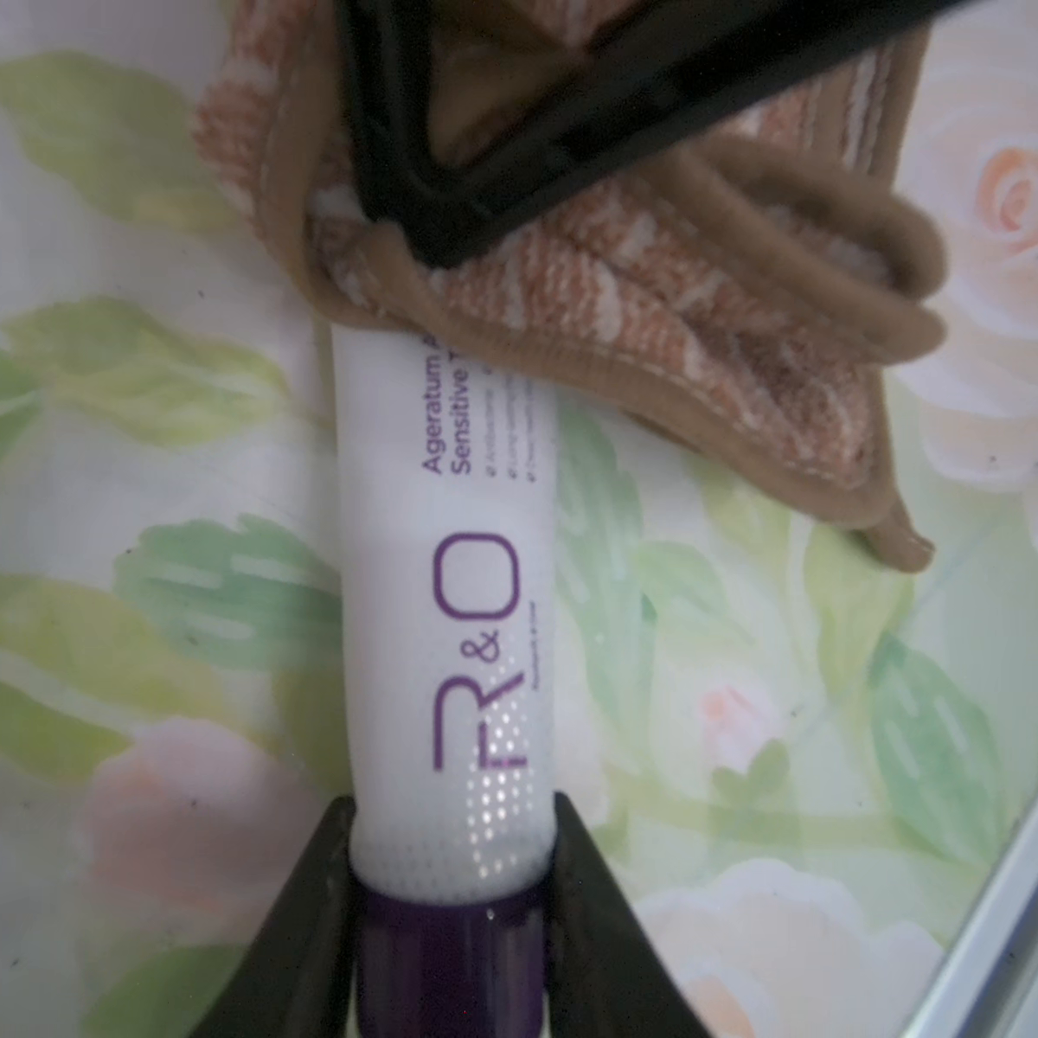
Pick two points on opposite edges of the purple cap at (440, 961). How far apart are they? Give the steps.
Physical size ≈ 2.4 cm
Edges: (357, 961), (545, 961)
Size in the image = 545 - 357 = 188 px
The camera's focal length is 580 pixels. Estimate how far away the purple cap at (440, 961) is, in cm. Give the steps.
Depth = focal length · physical size / size in the image = 580 · 2.4 / 188 = 7.4 cm
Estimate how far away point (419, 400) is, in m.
0.086
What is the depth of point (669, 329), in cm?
8.1
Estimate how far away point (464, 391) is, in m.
0.086
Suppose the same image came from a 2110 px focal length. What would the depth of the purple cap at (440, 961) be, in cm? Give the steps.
Depth = focal length · physical size / size in the image = 2110 · 2.4 / 188 = 26.9 cm
